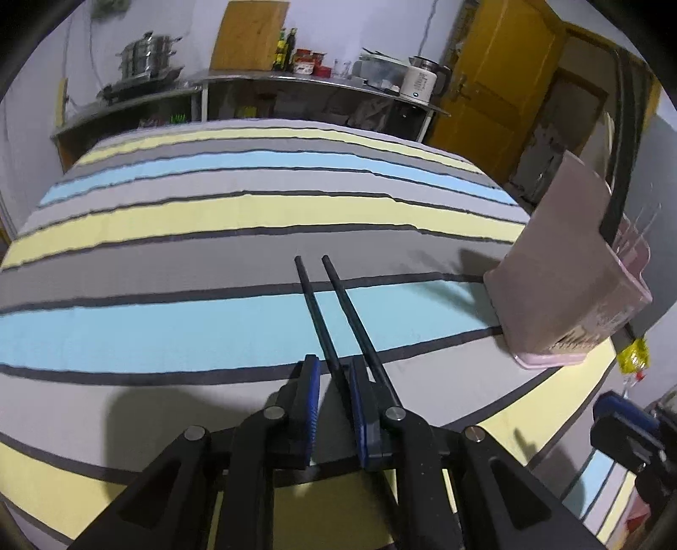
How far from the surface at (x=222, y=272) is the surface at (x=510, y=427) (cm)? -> 20.7 cm
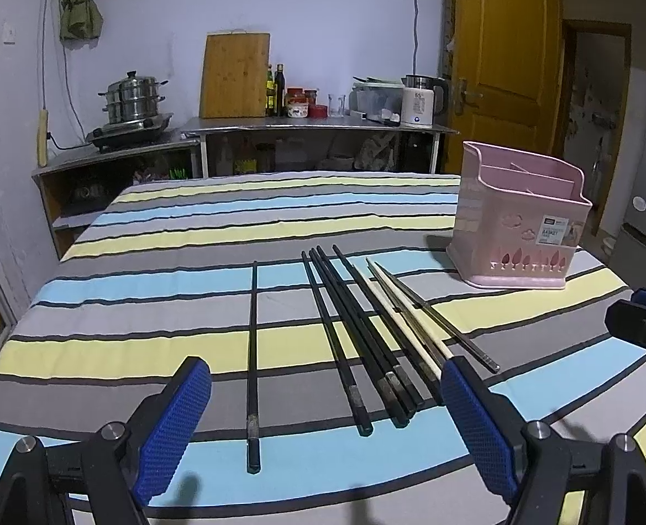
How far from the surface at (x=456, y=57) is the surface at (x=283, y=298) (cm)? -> 157.0 cm
